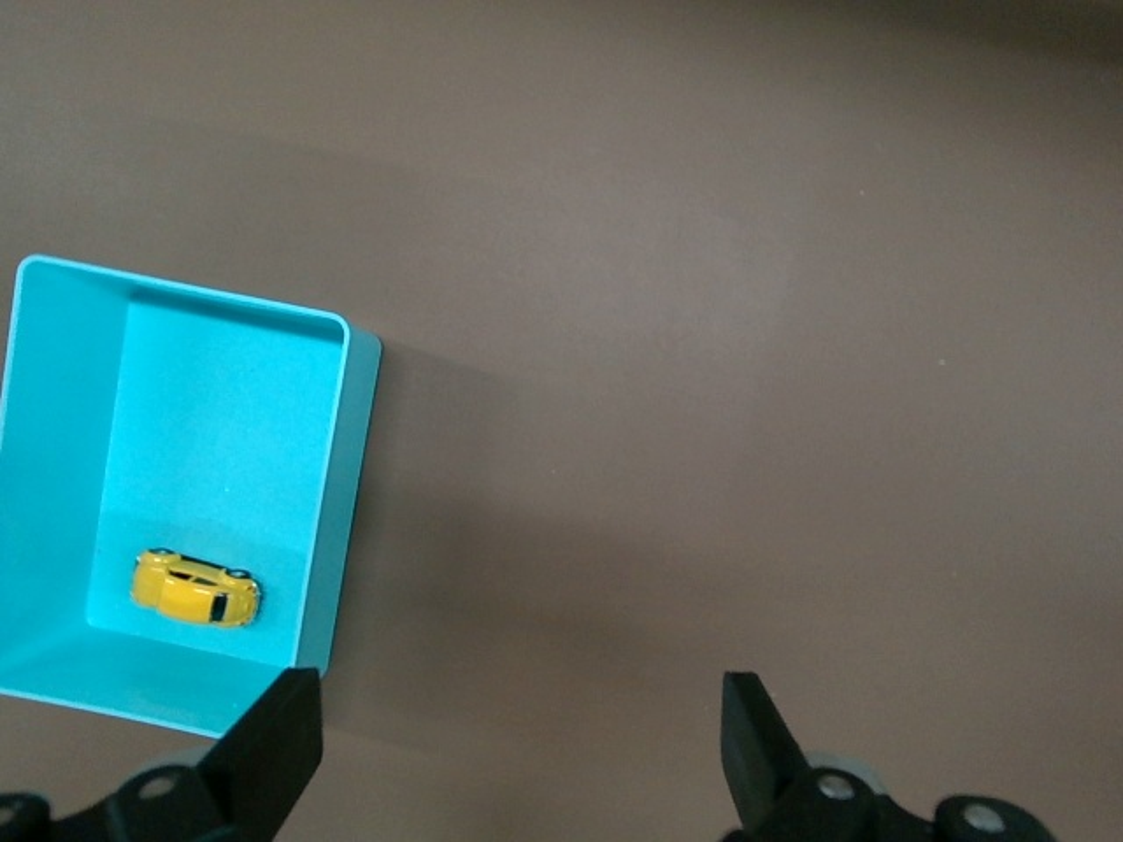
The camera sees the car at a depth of 55.5 centimetres.
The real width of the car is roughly 5.3 centimetres.
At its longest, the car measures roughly 10.4 centimetres.
